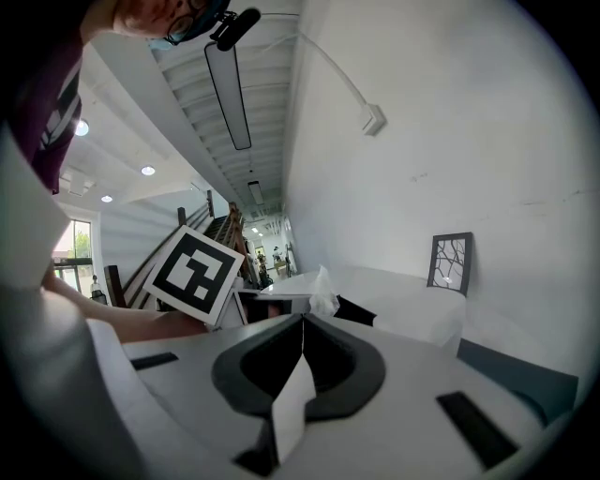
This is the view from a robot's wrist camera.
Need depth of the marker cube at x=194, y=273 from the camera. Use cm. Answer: about 9.8cm
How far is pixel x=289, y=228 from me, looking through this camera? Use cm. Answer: about 333.5cm
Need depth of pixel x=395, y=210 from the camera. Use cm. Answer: about 44.9cm
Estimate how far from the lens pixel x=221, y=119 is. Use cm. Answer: about 120.6cm
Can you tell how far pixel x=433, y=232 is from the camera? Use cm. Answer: about 32.0cm
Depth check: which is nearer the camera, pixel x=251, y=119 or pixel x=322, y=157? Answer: pixel x=322, y=157
